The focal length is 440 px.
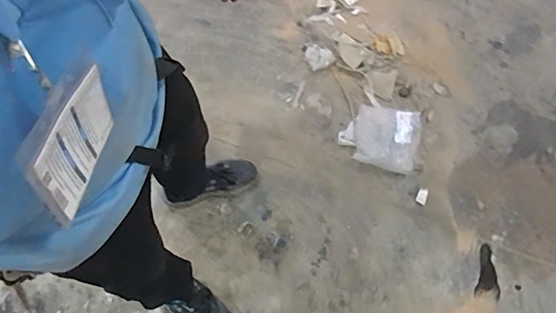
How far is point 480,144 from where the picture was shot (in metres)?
1.345

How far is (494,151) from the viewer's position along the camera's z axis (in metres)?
1.333

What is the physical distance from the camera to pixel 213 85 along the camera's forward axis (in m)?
1.444

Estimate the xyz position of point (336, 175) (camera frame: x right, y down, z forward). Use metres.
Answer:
(0.175, 0.055, 1.308)

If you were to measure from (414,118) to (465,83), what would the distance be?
0.910ft

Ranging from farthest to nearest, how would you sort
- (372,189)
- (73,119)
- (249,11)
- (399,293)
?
(249,11), (372,189), (399,293), (73,119)

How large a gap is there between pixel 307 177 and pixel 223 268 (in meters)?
0.355

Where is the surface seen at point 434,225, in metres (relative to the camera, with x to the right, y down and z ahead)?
(0.445, 0.197, 1.247)

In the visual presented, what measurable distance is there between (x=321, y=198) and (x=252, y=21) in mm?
712

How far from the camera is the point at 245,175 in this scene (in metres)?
1.264

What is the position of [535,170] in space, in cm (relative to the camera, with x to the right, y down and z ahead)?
(77.2, 4.2, 130.1)

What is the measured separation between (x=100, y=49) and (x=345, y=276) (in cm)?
102.0

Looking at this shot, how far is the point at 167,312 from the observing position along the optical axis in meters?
1.182

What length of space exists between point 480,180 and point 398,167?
0.254 meters

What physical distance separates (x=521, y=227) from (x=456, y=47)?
630mm

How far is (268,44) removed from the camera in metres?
1.519

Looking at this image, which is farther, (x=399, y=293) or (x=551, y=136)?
(x=551, y=136)

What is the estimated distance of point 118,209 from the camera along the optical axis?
519 millimetres

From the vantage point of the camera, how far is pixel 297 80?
1452mm

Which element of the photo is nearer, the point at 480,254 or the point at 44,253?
the point at 44,253

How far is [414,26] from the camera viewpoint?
4.930 ft

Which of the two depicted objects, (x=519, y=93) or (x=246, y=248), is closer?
(x=246, y=248)

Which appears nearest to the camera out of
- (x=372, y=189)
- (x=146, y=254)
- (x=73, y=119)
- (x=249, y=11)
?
(x=73, y=119)
